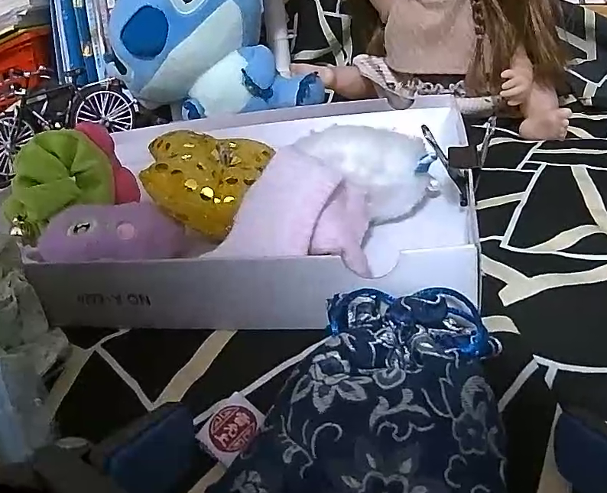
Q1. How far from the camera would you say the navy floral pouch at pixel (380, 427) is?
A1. 13.4 cm

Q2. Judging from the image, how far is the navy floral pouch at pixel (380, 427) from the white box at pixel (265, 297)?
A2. 9.3 cm

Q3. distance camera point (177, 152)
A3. 31.0 cm

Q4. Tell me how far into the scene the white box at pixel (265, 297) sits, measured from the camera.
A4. 21.8 cm

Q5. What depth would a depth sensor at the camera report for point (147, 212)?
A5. 27.2 cm

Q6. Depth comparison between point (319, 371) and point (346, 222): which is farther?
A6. Point (346, 222)

